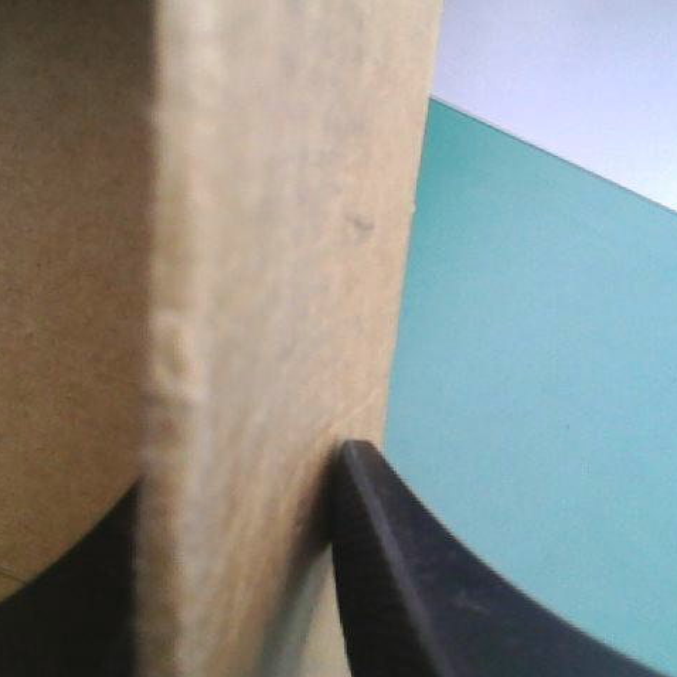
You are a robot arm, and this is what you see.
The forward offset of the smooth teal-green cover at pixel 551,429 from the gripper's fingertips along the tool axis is 31.7 cm.
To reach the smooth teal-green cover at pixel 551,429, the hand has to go right.
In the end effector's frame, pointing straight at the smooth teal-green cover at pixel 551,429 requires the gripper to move down.
